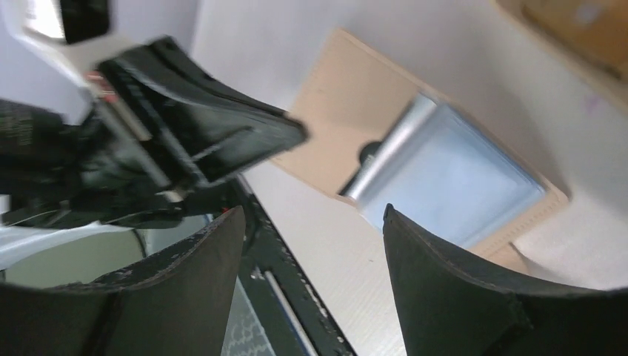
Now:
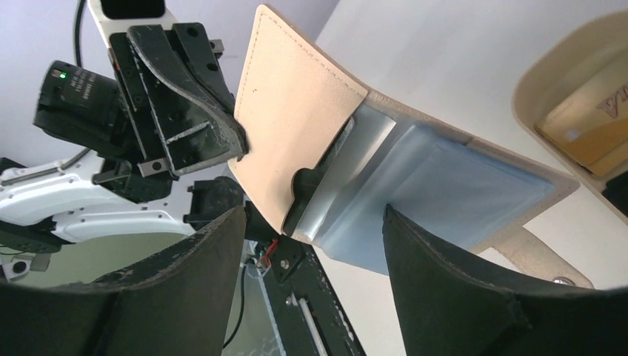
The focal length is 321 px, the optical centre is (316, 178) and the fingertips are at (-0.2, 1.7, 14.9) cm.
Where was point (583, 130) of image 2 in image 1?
[605, 4]
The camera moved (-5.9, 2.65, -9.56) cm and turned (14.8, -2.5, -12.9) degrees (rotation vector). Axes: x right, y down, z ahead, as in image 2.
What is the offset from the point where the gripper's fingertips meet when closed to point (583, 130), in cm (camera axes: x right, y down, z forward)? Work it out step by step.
Same point in image 1: (605, 4)
Lens distortion: small
With the camera's turn undone = (605, 4) rotated by (-14.8, 2.5, 12.9) degrees = (630, 160)
Disparity in x = 630 - 583 = 47 px
Pixels from centre = 630 - 316 = 314 px
Depth = (focal length * move right - pixels from centre * move ahead) / disparity = (321 * (-5.9) - 314 * (-9.56)) / 47 = (-1893.9 - (-3001.84)) / 47 = 1107.94 / 47 = 23.6 cm
Right of the camera ≈ 20.0 cm
Down from the camera ≈ -3.6 cm
Offset = (right, down, depth) - fingertips = (20.0, -3.6, 23.6) - (-0.2, 1.7, 14.9) = (20.2, -5.3, 8.7) cm
Between the fingers? no
